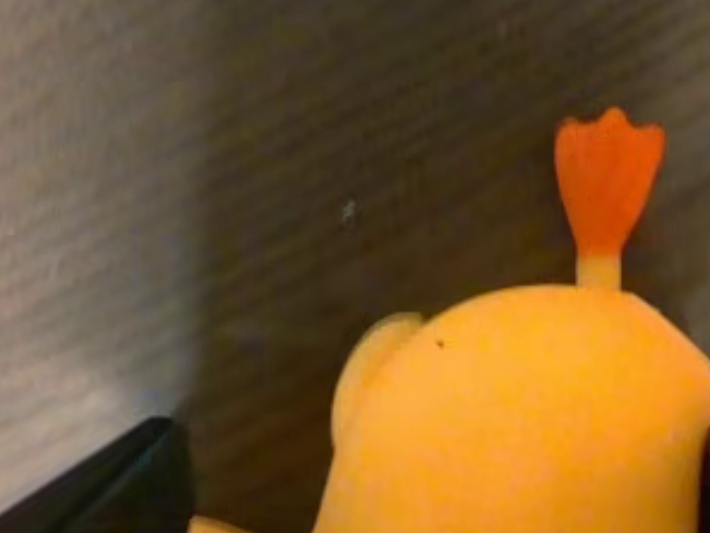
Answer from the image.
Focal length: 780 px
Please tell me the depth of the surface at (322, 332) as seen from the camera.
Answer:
4.9 in.
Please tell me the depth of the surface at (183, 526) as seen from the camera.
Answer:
3.9 in.
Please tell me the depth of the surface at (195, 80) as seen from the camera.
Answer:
4.7 in.
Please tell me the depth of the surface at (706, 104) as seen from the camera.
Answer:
4.3 in.
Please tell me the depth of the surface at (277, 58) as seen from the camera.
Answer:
4.6 in.
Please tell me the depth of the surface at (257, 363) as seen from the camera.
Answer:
5.0 in.
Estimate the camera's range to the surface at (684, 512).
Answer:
3.4 in.
